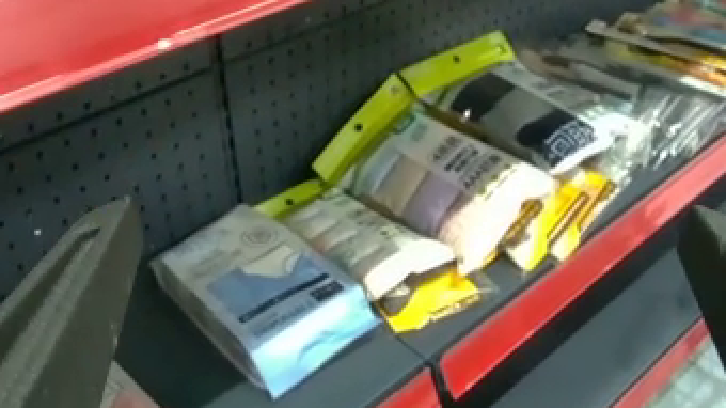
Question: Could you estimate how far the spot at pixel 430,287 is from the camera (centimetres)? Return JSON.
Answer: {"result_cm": 66.0}

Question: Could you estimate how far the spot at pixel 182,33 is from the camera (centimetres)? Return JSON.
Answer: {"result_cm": 26.7}

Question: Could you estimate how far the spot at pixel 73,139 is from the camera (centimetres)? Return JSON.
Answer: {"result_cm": 62.6}

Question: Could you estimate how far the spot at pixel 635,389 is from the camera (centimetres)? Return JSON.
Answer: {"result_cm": 103.8}

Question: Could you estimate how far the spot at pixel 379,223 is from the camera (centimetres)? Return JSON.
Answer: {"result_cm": 70.2}

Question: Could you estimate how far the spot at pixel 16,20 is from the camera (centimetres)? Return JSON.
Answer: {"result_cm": 23.4}

